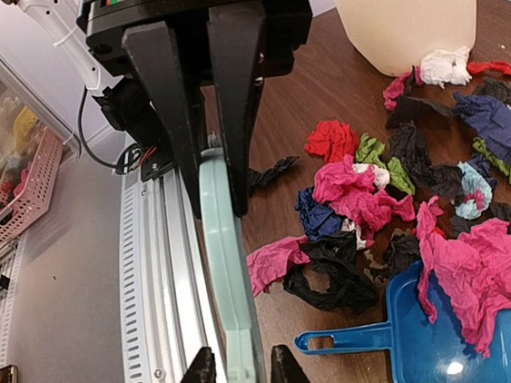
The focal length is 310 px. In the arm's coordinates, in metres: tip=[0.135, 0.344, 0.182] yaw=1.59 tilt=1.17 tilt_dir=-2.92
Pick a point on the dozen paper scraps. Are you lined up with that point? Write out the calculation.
Dozen paper scraps: pixel (348, 184)
Going straight down, the gripper lands at: (243, 360)
Offset right in the image ≈ 0.048 m
Offset up in the image ≈ 0.168 m
Image right, in the arm's axes = (cos(yaw), sin(yaw)) = (cos(1.59), sin(1.59)) = (-0.019, 1.000)
Image up, in the arm's axes = (-sin(yaw), cos(yaw)) = (-1.000, -0.019)
Move = offset right × image right + offset up × image up = 0.048 × (-0.019, 1.000) + 0.168 × (-1.000, -0.019) = (-0.169, 0.045) m
Target = tip + move = (0.135, 0.344) + (-0.169, 0.045) = (-0.034, 0.389) m
Distance to move = √((-0.169)² + 0.045²) = 0.175 m
Lined up (within 0.02 m)? 0.175 ≥ 0.02, so no
